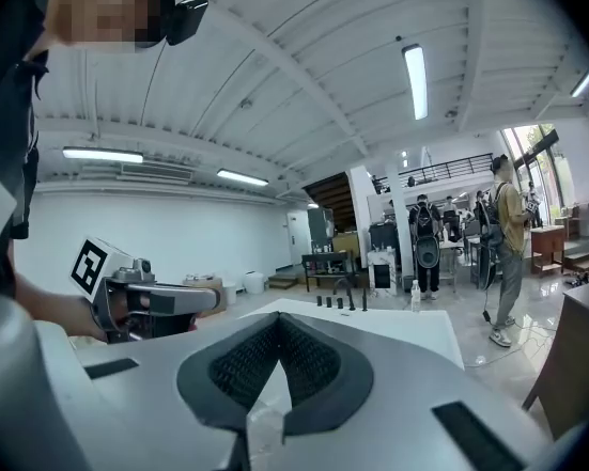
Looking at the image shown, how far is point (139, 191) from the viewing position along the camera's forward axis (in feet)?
7.984

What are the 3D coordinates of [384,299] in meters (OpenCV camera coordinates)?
(1.529, 1.075, 2.469)

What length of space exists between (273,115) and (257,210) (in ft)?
10.482

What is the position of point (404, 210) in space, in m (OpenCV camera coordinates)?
(2.066, -0.460, 2.735)

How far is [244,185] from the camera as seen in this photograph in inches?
166.29

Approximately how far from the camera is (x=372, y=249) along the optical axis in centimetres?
332.6

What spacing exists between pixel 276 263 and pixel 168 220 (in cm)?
339.0

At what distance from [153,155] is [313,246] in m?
3.855

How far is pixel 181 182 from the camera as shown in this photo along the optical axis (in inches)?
108.29

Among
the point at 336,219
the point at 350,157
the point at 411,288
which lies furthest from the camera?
the point at 336,219

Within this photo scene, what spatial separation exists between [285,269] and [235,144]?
4.127 metres

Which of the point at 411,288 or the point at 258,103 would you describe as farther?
the point at 411,288

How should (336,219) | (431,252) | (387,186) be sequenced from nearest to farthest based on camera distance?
(431,252) < (336,219) < (387,186)

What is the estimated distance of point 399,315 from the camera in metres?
0.977

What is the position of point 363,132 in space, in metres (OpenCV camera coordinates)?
(1.147, -1.662, 2.297)

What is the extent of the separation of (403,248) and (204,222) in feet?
14.176

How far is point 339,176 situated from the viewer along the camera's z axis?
406.3cm

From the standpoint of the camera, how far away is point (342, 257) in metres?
3.162

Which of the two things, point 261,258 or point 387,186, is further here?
point 387,186

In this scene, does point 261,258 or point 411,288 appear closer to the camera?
point 411,288

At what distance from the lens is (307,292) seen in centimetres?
354.8

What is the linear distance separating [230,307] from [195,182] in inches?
120.14

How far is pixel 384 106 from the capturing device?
1837 mm
